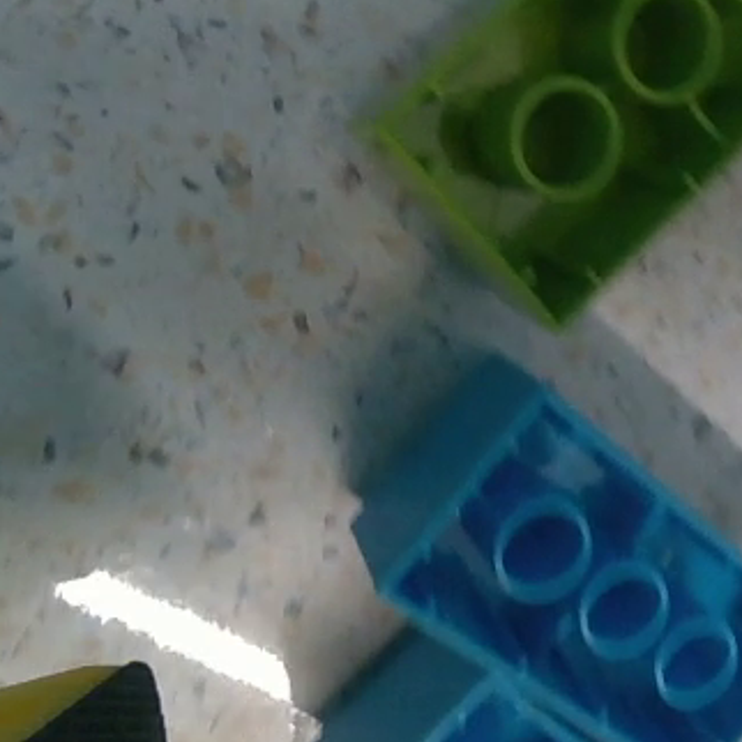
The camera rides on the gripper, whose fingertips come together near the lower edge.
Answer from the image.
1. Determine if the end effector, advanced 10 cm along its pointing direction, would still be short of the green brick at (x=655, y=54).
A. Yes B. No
B. No
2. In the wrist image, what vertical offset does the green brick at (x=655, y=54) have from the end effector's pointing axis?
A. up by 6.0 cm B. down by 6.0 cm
A. up by 6.0 cm
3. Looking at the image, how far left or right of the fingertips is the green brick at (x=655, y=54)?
right by 1.6 cm
